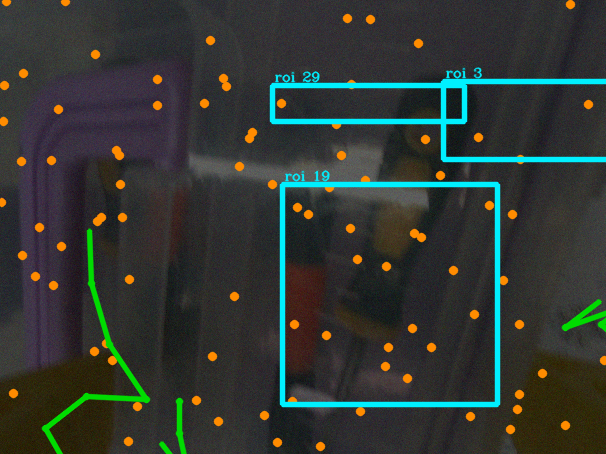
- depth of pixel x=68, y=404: 7.2 centimeters.
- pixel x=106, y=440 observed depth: 8.5 centimeters.
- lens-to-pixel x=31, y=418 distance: 6.3 centimeters.
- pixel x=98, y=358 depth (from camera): 8.4 centimeters.
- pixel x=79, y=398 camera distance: 7.6 centimeters.
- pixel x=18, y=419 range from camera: 6.1 centimeters.
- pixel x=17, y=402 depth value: 6.9 centimeters.
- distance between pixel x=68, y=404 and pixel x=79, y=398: 0.3 centimeters.
